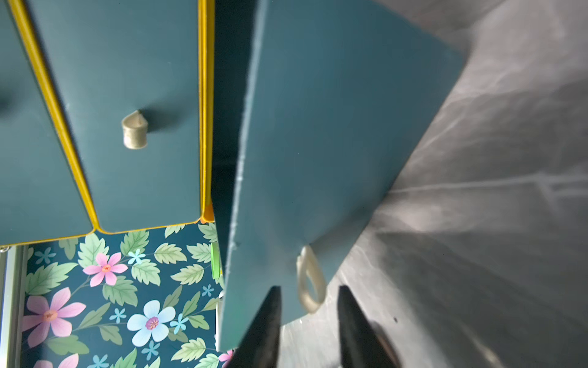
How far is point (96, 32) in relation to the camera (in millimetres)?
104

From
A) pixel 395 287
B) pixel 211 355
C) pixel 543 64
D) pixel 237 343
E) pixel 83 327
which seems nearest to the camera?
pixel 543 64

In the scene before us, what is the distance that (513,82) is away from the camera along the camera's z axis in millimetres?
62

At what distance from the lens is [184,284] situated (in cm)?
51.7

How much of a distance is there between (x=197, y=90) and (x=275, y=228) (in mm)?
111

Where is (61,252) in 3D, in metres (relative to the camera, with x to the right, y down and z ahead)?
(-0.511, 0.145, 0.435)

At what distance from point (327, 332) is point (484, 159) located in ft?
0.46

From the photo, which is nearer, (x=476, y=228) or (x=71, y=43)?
(x=476, y=228)

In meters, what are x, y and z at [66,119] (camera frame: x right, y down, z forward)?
(-0.136, -0.032, 0.118)

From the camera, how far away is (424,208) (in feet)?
0.28

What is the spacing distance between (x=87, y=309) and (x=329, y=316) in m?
0.59

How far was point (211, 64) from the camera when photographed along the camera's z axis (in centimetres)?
13.2

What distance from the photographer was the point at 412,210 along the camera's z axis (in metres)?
0.09

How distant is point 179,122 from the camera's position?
0.469 feet

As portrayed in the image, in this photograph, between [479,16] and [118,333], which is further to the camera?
[118,333]

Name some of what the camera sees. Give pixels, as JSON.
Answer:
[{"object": "open drawer", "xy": [334, 128]}]

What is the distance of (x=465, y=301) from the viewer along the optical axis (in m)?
0.07

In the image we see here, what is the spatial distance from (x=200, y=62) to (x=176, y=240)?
51.5 cm
